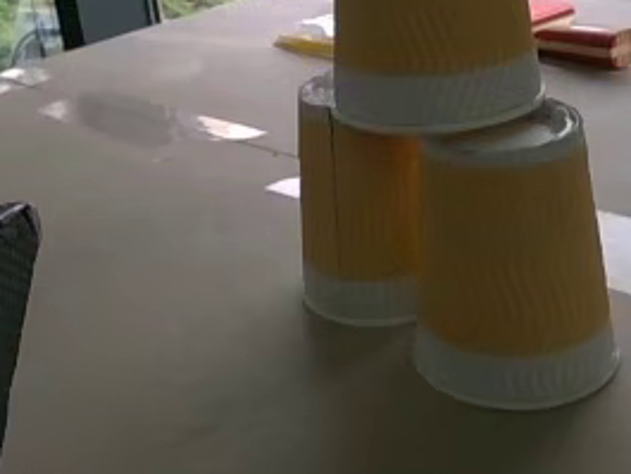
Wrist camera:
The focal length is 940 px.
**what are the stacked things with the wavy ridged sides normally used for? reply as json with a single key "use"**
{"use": "holding drinks"}

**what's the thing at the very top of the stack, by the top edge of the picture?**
it's a yellowish-brown paper cup with a pale band around its rim.

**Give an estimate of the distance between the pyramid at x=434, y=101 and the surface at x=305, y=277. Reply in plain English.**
Estimated: 11.1 centimeters.

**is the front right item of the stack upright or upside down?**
upside down

